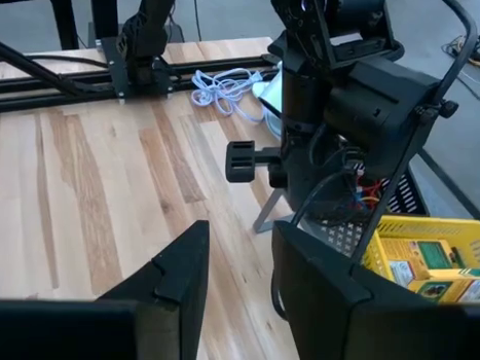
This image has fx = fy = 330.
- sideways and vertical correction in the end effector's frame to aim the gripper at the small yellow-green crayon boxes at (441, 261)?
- 10.6 inches right, then 7.1 inches down
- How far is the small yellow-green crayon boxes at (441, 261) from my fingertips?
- About 15.9 inches
